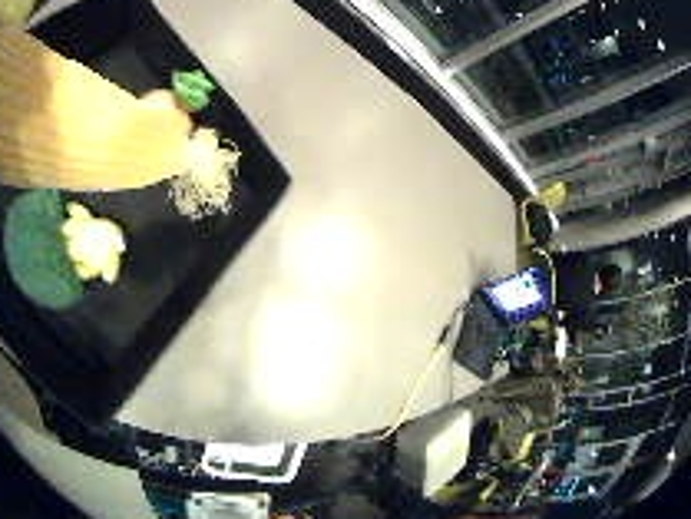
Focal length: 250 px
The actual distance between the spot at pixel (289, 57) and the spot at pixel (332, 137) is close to 0.21 metres.
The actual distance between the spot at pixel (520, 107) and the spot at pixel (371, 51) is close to 1.88 metres.
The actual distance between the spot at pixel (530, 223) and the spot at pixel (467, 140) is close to 1.23 metres.
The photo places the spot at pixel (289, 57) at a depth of 0.40 metres.
